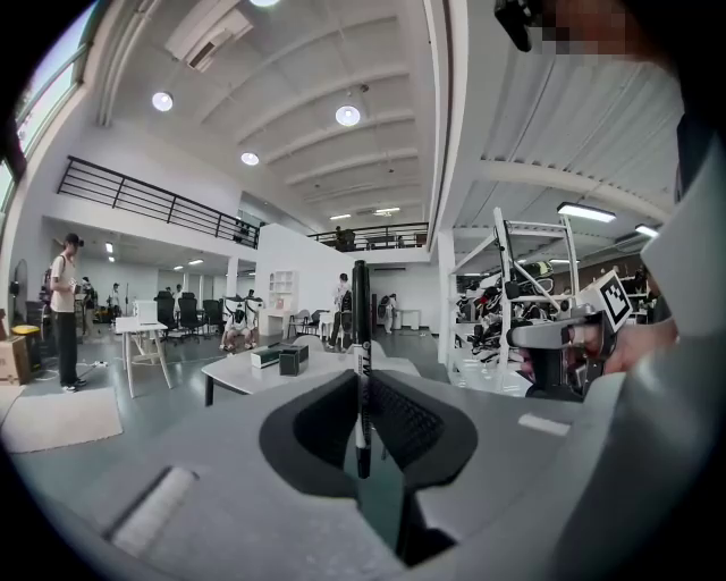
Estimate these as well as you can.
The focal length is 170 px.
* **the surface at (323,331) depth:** 13.8 ft
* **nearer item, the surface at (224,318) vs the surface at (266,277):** The surface at (224,318)
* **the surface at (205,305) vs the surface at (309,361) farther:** The surface at (205,305)
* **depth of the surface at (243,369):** 2.7 ft
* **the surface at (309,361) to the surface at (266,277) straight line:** 16.7 ft
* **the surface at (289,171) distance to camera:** 20.2 ft
